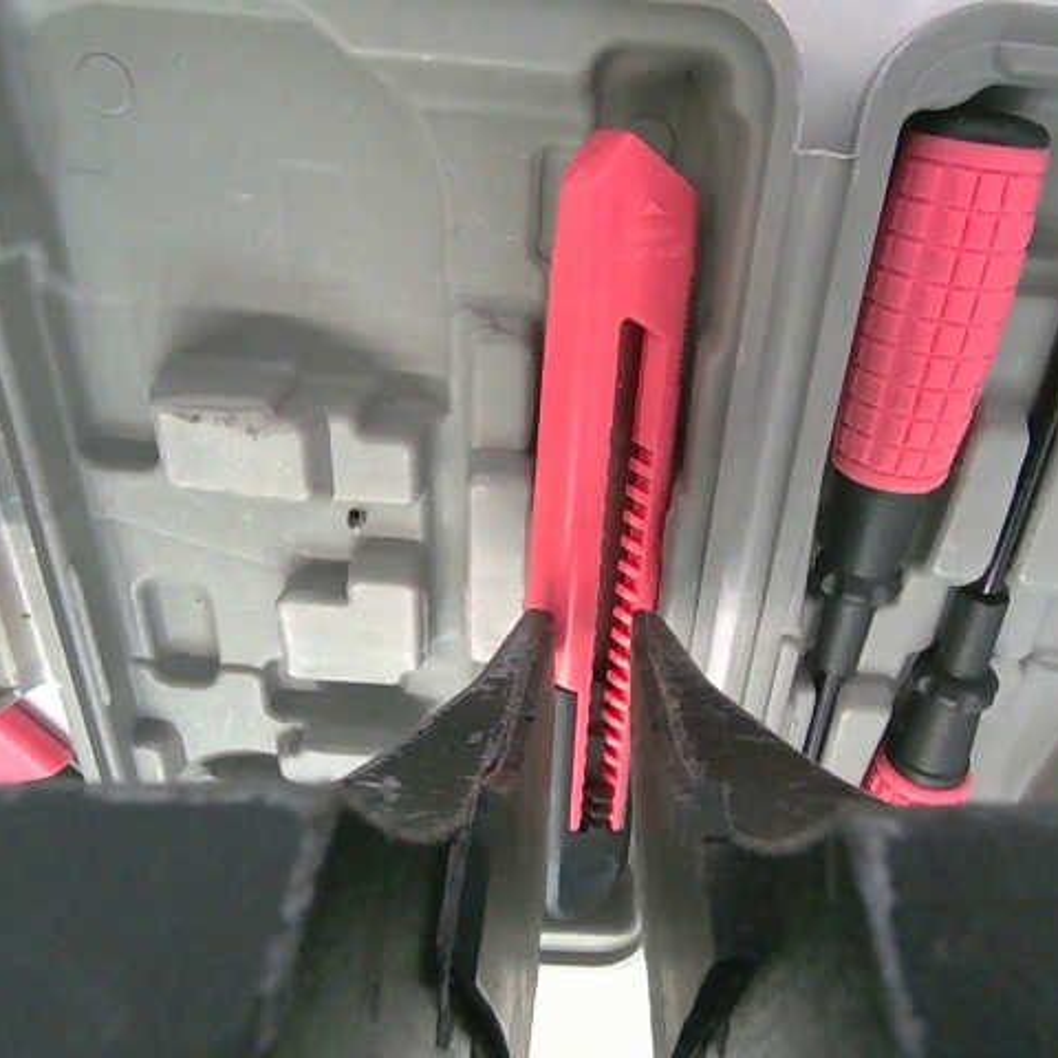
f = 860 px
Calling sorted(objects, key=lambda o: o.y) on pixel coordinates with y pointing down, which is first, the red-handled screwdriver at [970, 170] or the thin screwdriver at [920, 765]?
the red-handled screwdriver
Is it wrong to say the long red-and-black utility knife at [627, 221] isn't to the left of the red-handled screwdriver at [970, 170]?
yes
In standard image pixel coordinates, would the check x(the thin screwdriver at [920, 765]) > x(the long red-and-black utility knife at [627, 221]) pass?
yes
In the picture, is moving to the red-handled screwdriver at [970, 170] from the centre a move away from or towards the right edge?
towards
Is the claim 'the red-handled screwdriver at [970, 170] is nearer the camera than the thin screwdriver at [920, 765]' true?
yes
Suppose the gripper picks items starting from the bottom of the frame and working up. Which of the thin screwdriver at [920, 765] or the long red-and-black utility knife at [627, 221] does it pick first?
the thin screwdriver
